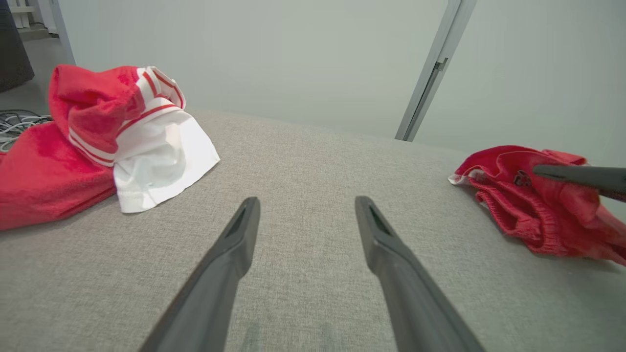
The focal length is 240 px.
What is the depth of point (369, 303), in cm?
17.7
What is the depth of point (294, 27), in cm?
60.2
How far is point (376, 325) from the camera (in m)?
0.167
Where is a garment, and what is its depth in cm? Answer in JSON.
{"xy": [533, 215], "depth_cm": 24.5}
